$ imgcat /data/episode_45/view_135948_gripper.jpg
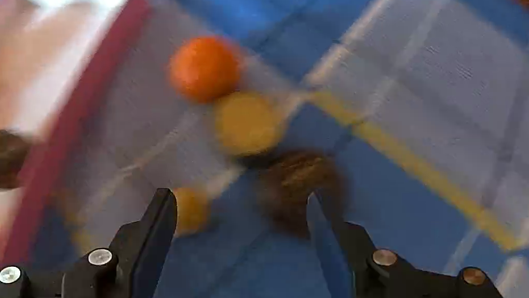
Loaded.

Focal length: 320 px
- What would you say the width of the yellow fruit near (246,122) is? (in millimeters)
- Somewhere near 34 mm.
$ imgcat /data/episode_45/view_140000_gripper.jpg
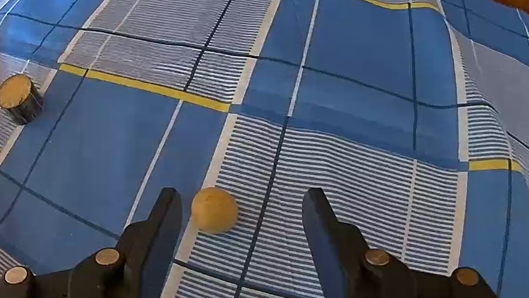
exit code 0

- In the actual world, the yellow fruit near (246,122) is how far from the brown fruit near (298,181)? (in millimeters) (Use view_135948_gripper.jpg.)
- Roughly 39 mm.
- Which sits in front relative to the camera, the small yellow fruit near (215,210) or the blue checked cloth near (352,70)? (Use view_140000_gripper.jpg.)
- The small yellow fruit.
